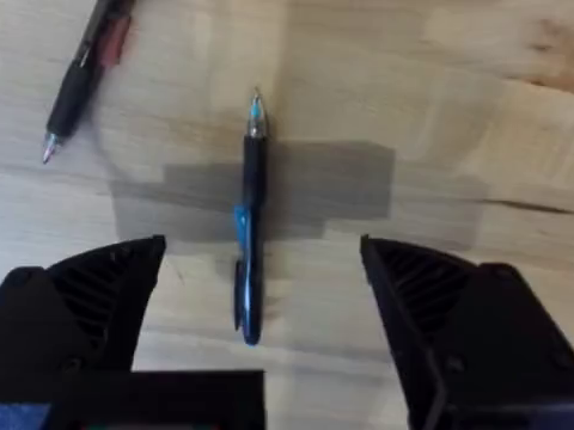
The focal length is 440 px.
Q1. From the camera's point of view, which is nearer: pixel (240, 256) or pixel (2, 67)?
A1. pixel (2, 67)

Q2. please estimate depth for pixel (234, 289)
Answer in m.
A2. 0.248 meters

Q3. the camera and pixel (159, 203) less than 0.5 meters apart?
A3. yes

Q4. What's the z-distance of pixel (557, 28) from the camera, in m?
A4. 0.195 meters

